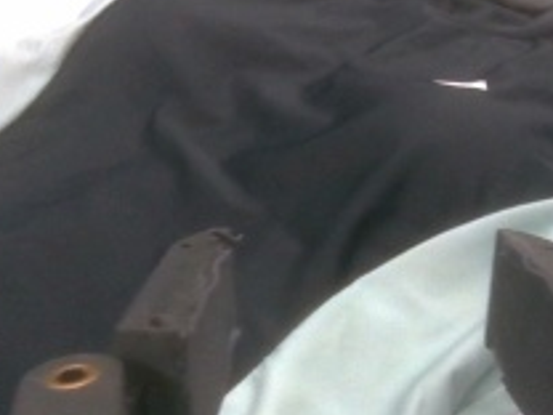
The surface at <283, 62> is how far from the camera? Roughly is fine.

293 millimetres

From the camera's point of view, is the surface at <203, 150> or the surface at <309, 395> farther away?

the surface at <203, 150>

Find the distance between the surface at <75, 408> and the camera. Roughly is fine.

64 millimetres

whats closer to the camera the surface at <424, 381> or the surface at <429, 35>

the surface at <424, 381>

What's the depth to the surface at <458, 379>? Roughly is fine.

166 millimetres

